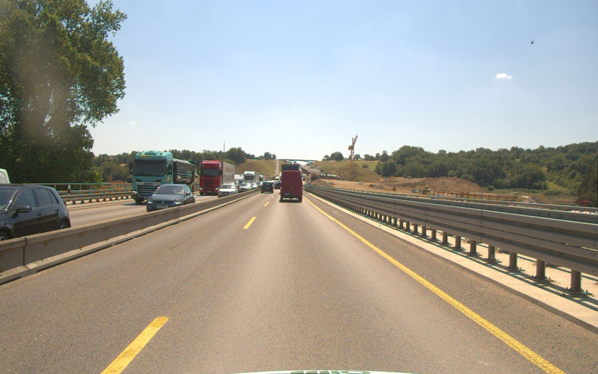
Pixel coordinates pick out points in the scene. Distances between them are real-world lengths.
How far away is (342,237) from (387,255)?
3.98 meters

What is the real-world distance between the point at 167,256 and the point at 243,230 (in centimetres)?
608

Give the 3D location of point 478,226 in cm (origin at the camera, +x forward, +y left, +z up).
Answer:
(1032, -359, -84)

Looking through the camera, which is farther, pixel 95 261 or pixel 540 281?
pixel 95 261

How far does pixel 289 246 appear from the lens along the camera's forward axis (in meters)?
12.7

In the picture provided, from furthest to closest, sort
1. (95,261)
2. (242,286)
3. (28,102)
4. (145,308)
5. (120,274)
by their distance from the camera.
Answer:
(28,102) > (95,261) > (120,274) > (242,286) > (145,308)

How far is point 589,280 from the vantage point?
807cm

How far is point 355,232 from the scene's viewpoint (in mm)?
16714

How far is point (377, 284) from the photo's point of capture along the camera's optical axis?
7879mm

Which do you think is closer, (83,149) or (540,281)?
(540,281)

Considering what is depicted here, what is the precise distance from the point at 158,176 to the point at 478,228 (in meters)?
28.9

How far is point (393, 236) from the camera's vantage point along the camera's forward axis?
51.3 ft

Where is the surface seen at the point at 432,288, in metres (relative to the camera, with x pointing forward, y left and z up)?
(7.58, -1.93, -1.50)

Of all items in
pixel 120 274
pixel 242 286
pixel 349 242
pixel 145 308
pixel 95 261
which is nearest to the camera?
pixel 145 308

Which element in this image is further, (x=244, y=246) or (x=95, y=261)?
(x=244, y=246)

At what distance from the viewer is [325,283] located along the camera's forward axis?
8.00 metres

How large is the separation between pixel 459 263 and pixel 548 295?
307 centimetres

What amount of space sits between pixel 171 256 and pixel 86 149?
5726 cm

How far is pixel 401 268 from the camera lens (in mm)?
9477

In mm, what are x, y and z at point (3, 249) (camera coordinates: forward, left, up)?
(7492, 4479, -933)

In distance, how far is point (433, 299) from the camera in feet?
22.7

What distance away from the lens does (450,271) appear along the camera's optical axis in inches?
363

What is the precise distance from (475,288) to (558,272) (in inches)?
86.9
